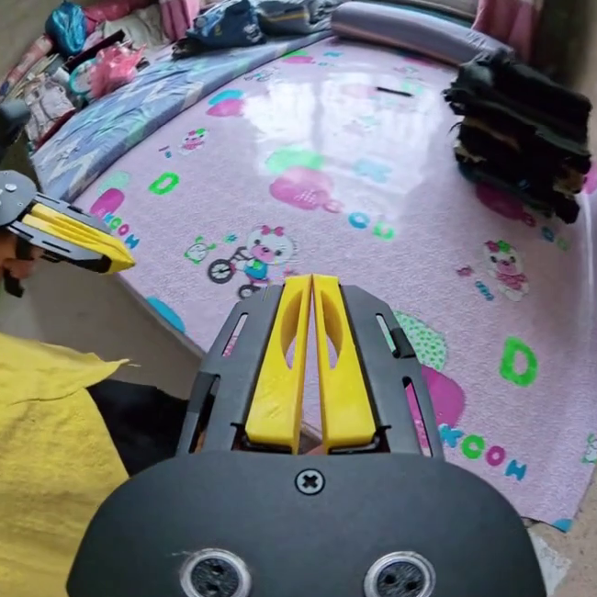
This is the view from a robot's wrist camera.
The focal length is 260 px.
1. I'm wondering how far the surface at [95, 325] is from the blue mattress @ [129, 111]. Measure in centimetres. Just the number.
114.3
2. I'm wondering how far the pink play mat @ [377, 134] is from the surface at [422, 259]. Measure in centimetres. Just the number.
40.0
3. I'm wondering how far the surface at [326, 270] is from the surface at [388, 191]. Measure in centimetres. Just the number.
24.0
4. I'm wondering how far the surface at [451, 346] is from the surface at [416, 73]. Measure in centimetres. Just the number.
110.8
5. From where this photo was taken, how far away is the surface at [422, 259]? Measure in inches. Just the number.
17.3
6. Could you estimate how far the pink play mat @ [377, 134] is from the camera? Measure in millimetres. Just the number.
591
